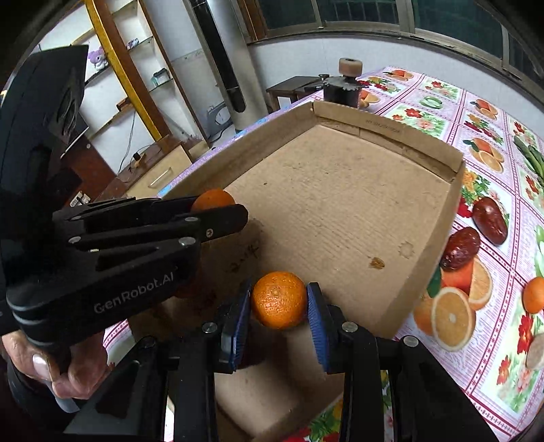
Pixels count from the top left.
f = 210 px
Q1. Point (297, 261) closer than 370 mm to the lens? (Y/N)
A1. Y

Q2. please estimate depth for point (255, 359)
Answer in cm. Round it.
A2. 12 cm

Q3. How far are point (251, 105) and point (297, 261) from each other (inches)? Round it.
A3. 75 in

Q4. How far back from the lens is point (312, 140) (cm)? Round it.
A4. 24 cm

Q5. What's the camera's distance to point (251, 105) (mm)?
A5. 1628 mm

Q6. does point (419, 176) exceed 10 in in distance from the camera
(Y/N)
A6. N

